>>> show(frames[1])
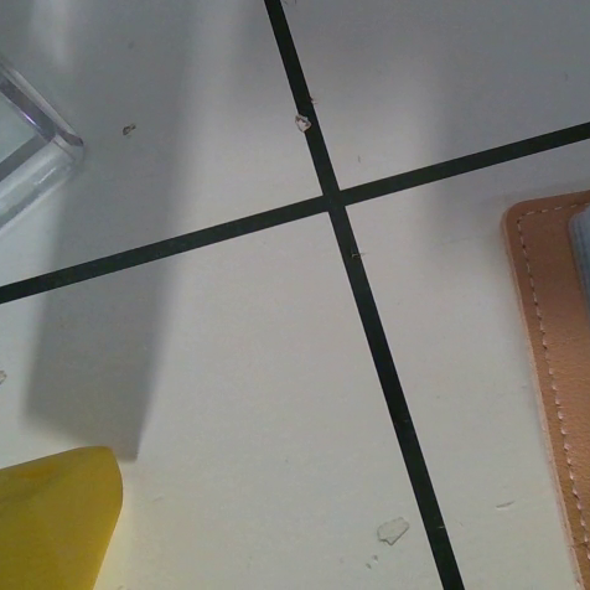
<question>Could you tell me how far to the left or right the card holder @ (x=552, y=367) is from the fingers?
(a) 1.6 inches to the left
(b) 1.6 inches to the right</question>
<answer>b</answer>
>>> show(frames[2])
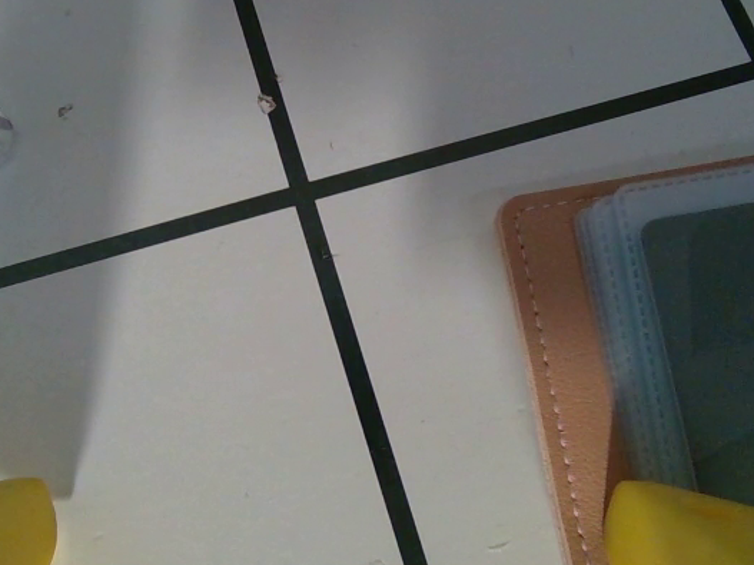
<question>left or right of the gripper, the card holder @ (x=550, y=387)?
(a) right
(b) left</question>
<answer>a</answer>
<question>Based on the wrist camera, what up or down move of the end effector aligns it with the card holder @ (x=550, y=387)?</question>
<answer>0.5 inches up.</answer>
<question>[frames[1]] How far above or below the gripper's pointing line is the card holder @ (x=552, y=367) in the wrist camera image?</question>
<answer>0.6 inches up.</answer>
